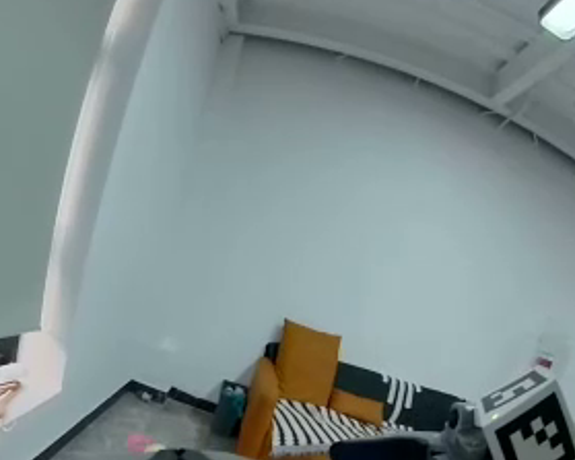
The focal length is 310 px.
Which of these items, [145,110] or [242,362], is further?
[242,362]

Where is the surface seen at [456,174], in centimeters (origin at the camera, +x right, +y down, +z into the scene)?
(126.4, -43.4, 240.1)

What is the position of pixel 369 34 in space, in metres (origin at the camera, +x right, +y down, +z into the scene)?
(0.669, -1.436, 2.297)

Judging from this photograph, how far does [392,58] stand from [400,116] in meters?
0.417

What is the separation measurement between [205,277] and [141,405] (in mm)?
984

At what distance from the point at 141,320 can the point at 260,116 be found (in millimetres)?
1627

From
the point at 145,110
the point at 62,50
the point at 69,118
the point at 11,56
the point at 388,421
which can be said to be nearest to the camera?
the point at 11,56

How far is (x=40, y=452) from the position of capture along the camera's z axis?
752 mm

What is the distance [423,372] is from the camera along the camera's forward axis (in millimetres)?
2165

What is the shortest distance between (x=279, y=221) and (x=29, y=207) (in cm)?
156.3

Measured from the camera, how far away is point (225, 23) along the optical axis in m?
2.157

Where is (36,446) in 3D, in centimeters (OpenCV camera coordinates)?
(-90.8, 81.5, 72.4)

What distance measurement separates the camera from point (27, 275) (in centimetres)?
79.6

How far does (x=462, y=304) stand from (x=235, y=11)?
2.576 metres

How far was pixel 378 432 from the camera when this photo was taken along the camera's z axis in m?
1.669

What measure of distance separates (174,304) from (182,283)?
156 mm

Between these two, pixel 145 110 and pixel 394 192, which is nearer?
pixel 145 110

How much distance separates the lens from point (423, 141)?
2394 mm

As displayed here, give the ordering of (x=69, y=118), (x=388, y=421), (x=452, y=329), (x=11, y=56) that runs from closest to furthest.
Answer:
(x=11, y=56) → (x=69, y=118) → (x=388, y=421) → (x=452, y=329)

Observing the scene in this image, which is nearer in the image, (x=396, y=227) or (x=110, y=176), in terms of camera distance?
(x=110, y=176)

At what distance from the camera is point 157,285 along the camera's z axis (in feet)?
6.240

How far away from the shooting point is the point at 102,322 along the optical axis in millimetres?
1163

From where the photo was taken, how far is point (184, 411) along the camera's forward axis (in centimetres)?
180.4
